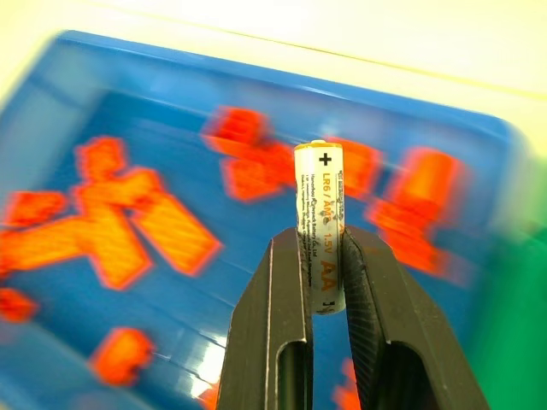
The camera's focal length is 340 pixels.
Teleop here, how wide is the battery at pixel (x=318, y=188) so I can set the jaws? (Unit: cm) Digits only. 1.2
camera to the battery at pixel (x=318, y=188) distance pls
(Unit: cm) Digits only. 8.8
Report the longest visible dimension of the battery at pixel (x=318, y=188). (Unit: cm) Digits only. 4.6
